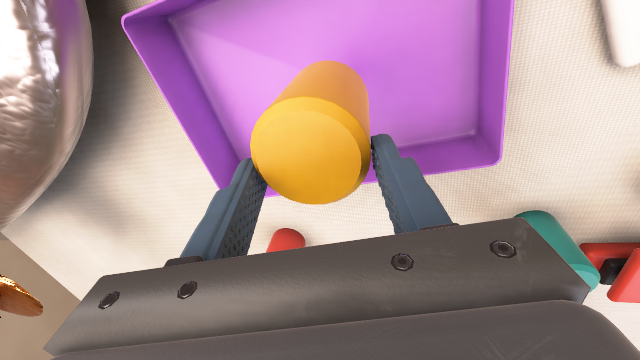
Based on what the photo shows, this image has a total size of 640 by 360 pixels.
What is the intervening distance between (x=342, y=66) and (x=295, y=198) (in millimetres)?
98

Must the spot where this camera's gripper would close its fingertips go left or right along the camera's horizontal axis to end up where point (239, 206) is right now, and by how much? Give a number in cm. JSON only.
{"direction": "left", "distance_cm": 3.3}

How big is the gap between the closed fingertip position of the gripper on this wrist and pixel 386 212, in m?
0.28

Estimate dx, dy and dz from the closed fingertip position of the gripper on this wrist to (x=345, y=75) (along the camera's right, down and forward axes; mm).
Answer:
(18, -54, 13)

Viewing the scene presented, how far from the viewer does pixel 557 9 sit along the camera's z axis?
24.2 cm

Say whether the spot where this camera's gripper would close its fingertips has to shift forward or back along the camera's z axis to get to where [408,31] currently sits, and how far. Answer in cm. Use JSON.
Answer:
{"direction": "forward", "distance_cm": 11.6}

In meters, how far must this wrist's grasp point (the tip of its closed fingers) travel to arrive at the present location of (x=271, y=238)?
0.34

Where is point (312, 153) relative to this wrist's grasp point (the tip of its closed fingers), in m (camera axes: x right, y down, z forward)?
(-0.001, -0.002, -0.024)

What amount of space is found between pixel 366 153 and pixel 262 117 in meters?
0.05

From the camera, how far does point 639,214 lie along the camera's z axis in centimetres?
34.2

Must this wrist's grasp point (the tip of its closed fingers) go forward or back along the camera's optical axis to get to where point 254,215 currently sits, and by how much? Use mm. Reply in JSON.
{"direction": "back", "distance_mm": 21}

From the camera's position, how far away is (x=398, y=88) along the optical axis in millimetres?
301

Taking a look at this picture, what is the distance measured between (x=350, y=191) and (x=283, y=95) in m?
0.06

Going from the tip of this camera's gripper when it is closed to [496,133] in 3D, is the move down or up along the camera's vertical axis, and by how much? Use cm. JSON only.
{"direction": "up", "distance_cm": 3.4}

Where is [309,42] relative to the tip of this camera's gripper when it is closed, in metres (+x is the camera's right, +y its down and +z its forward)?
(-0.009, -0.138, 0.137)

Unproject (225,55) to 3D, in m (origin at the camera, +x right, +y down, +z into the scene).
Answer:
(-0.110, -0.145, 0.312)

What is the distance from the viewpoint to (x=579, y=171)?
0.32 metres

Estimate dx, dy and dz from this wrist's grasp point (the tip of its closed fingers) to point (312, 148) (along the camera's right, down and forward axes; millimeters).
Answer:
(-1, -5, -26)

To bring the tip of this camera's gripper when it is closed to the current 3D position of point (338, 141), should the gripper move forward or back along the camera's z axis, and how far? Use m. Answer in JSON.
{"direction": "back", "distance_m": 0.029}

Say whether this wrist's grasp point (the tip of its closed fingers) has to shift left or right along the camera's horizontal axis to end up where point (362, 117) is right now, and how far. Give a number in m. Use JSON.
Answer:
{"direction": "right", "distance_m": 0.023}
